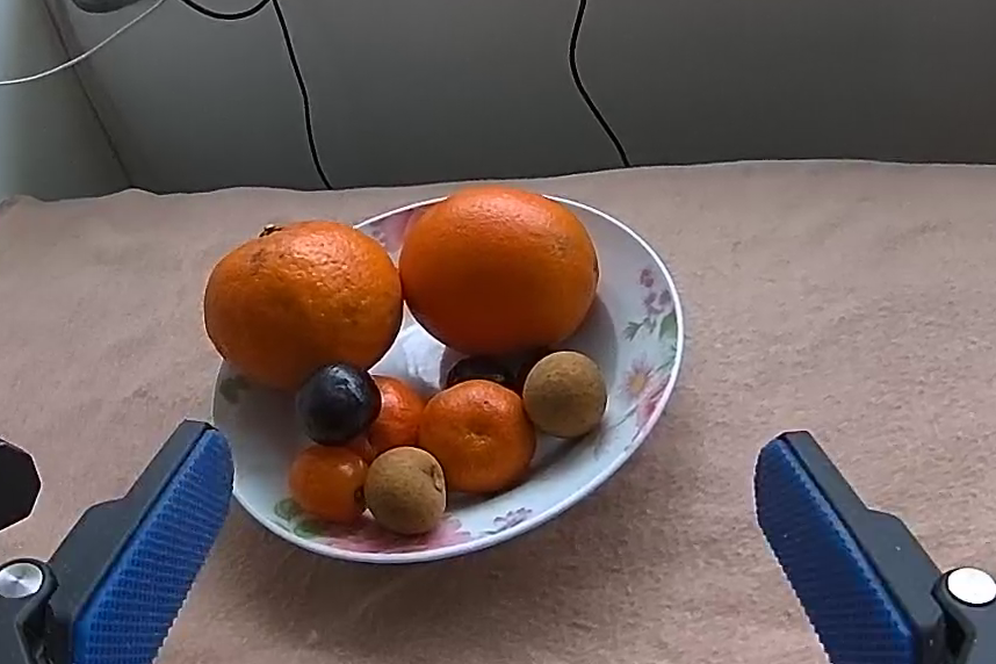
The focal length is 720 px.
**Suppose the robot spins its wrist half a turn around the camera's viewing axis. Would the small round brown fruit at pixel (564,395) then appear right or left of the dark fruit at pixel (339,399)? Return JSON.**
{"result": "left"}

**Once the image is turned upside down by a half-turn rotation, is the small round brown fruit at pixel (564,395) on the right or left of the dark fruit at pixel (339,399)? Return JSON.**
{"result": "left"}

